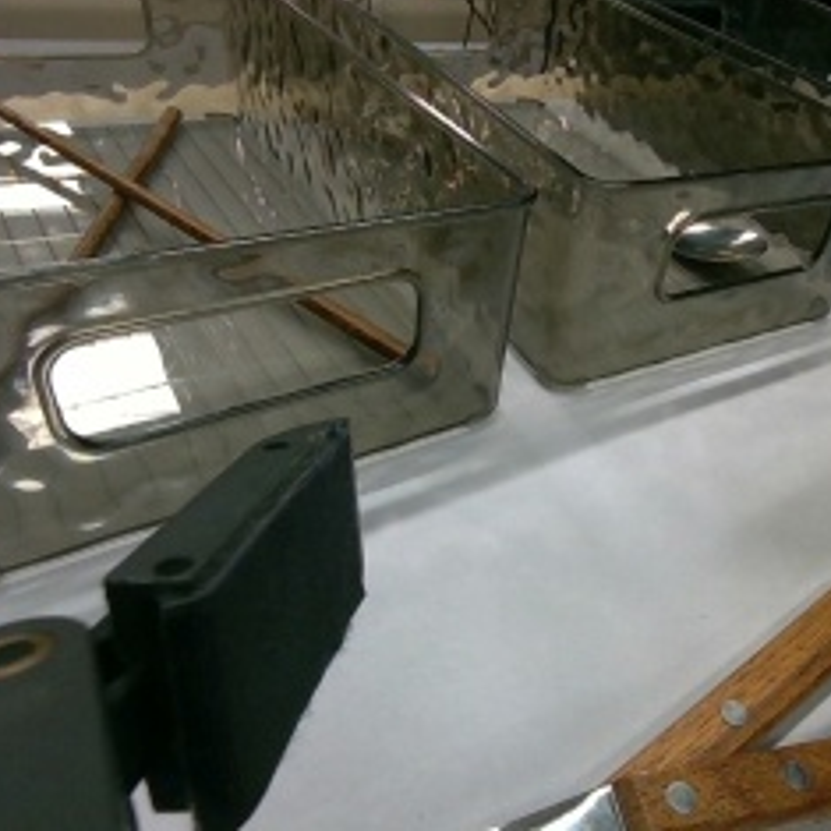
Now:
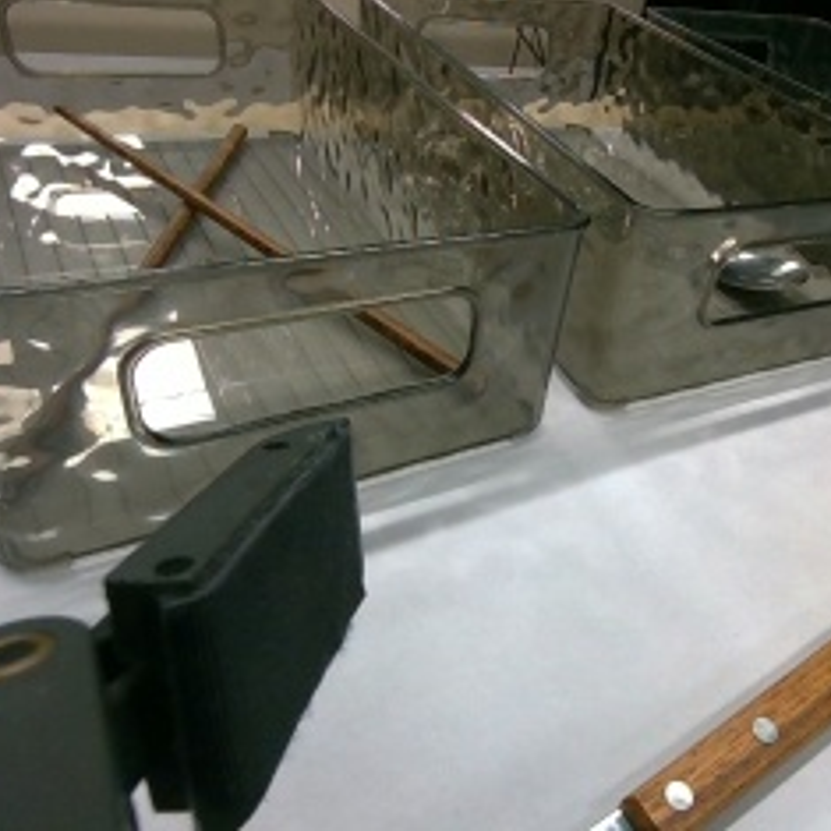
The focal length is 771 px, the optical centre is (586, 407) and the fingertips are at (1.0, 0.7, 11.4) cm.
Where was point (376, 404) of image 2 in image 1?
[324, 395]
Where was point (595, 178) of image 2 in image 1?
[543, 152]
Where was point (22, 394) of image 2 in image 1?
out of view
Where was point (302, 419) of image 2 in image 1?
[244, 414]
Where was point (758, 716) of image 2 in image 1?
[727, 698]
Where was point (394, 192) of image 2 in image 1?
[337, 174]
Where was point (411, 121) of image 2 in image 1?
[352, 99]
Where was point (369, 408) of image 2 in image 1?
[317, 399]
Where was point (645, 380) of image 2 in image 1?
[604, 358]
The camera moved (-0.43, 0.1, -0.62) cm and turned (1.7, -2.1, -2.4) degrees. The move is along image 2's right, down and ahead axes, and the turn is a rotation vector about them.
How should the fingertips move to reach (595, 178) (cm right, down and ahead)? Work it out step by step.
Same point in image 1: (543, 152)
Lens distortion: small, but the parallax is too slight for a reliable depth
Estimated depth ≈ 23.7 cm
Right of the camera = (x − centre x) × depth ÷ focal length = (595 − 586) × 23.7 ÷ 771 = 0.3 cm
Down from the camera = (y − centre y) × depth ÷ focal length = (178 − 407) × 23.7 ÷ 771 = -7.0 cm
From the fingertips = (right, down, depth) − fingertips = (0.3, -7.0, 23.7) − (1.0, 0.7, 11.4) = (-0.7, -7.7, 12.3) cm
Between the fingers? no
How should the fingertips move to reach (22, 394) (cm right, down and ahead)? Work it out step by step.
Same point in image 1: out of view, so can't triangulate
Estimated depth ≈ 15.1 cm
Right of the camera ≈ -11.2 cm
Down from the camera ≈ -0.3 cm
From the fingertips = (right, down, depth) − fingertips = (-11.2, -0.3, 15.1) − (1.0, 0.7, 11.4) = (-12.2, -1.0, 3.7) cm
Between the fingers? no
